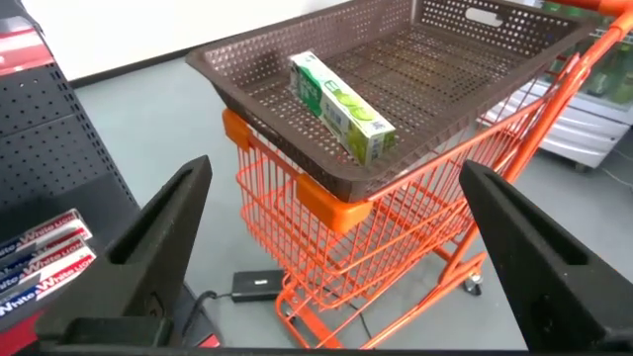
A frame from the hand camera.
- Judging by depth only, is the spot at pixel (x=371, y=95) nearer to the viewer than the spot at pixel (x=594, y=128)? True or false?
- true
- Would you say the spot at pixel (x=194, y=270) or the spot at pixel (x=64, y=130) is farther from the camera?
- The spot at pixel (x=194, y=270) sits farther back.
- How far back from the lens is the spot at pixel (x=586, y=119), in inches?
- It's 56.6 inches away.
